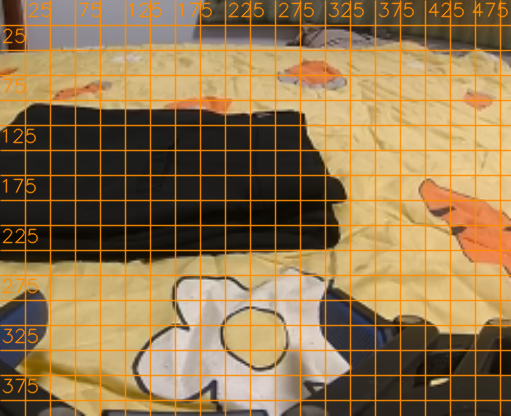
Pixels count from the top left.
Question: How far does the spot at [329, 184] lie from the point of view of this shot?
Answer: 0.249 m

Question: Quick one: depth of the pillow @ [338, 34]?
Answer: 1.213 m

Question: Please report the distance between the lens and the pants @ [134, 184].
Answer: 0.250 m

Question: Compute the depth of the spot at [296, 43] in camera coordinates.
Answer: 1.316 m

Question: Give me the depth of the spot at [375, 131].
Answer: 0.411 m

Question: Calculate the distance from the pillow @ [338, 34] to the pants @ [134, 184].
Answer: 1.143 m

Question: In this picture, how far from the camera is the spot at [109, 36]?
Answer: 1.432 m

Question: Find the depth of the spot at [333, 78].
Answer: 0.597 m

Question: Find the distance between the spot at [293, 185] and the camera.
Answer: 0.244 m

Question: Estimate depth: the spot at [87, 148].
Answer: 0.298 m

